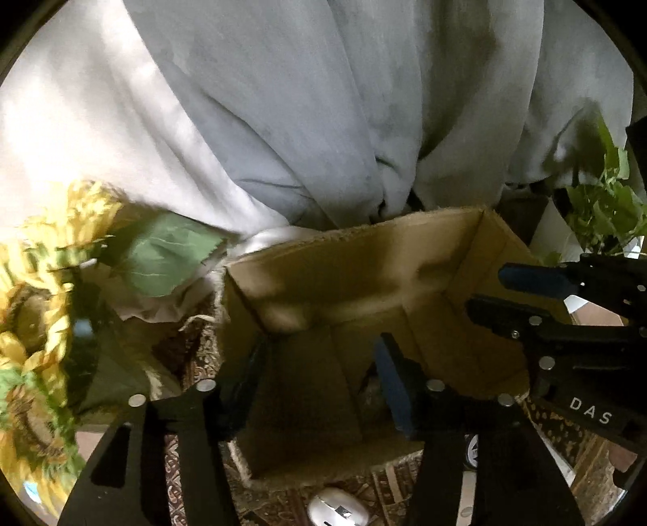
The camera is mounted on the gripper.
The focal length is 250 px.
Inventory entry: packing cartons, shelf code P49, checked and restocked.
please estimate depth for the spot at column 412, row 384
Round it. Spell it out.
Eight centimetres
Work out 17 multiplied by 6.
102
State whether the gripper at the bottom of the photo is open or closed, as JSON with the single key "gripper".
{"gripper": "open"}
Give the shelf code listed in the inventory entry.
P49
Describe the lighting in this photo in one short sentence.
The lighting is uneven, with a bright upper left and deep shadows lower down.
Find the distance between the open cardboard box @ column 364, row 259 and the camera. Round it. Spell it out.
Twenty centimetres
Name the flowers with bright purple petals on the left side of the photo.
The petals are yellow, not purple; they look like sunflowers.
